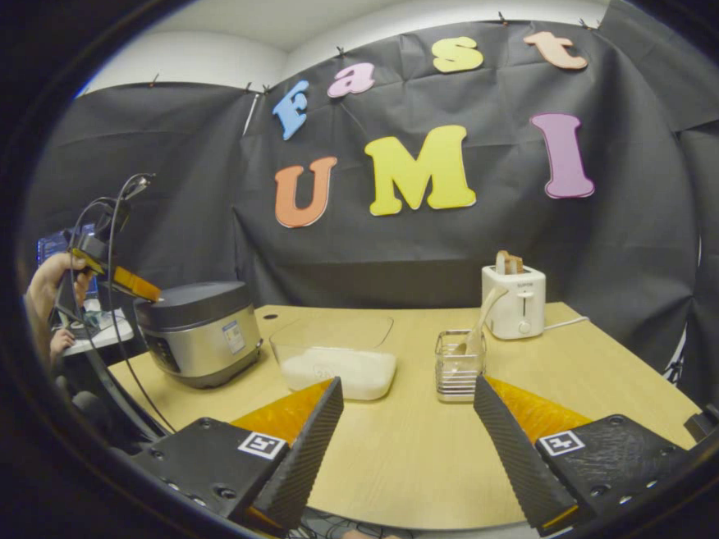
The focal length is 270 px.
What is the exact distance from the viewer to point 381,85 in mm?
830

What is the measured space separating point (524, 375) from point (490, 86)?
960 mm

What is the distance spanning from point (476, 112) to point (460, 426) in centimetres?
93.4

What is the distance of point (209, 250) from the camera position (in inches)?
44.27

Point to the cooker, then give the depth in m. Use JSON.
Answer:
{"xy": [200, 331], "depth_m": 0.413}

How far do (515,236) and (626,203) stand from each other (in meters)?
0.39

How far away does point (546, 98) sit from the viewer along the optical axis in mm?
520

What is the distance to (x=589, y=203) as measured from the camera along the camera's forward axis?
0.54m

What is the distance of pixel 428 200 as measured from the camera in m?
0.80

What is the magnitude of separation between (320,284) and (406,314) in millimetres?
372

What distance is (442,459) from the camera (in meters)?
0.23

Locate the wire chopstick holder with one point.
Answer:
(458, 363)

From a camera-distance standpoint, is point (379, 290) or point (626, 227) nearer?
point (626, 227)

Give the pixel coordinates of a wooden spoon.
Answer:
(476, 331)

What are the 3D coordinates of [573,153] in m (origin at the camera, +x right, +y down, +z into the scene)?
(0.579, -0.396, 0.517)

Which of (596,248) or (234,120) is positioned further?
(234,120)

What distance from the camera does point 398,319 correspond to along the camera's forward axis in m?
0.80

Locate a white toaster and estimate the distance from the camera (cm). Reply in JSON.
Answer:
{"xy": [514, 300], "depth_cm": 50.4}

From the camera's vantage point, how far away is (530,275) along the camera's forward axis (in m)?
0.50

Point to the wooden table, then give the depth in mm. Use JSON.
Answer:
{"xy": [406, 472], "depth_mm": 213}

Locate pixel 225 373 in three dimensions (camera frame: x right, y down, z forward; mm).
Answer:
(-274, 223, 447)

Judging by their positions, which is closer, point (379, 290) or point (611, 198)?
point (611, 198)
